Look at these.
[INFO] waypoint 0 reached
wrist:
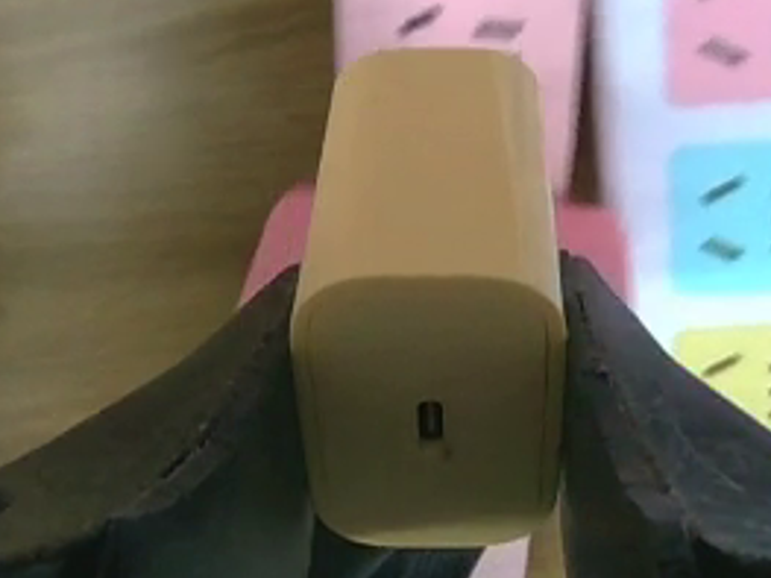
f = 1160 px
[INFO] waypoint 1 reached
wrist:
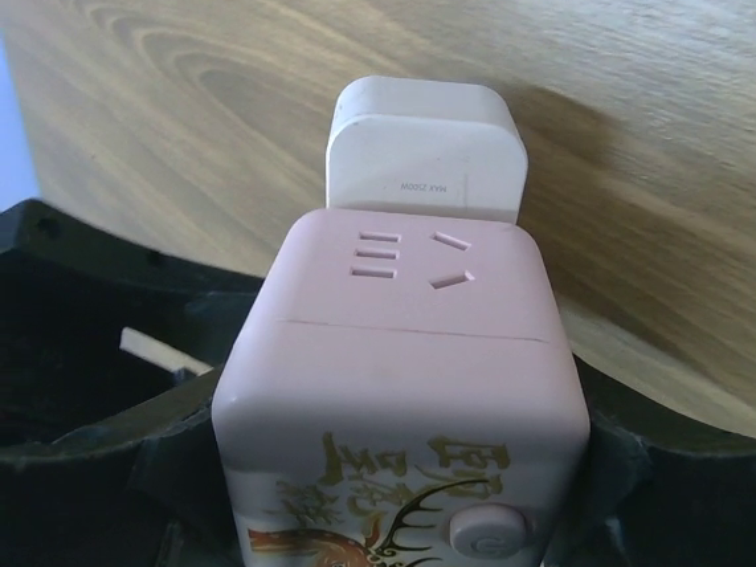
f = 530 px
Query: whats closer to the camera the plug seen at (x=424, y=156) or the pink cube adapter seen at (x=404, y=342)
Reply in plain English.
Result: Looks like the pink cube adapter.
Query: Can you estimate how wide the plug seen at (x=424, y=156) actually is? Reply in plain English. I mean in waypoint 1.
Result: 4.3 cm wide.
